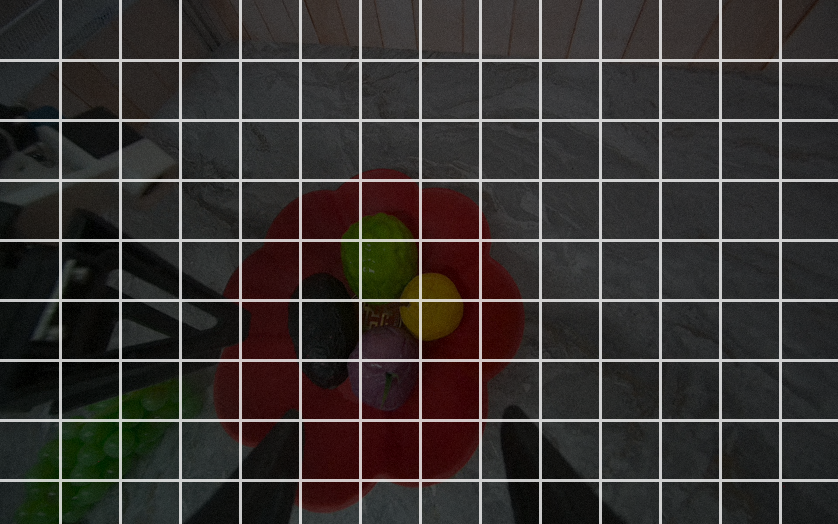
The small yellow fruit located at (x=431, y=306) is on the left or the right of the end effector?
right

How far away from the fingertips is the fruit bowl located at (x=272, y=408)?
177 mm

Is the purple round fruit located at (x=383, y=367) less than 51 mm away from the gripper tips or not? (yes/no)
no

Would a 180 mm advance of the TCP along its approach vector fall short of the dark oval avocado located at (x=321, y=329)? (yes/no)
no

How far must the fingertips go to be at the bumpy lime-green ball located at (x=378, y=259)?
146 mm

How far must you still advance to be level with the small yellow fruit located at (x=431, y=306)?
119 mm

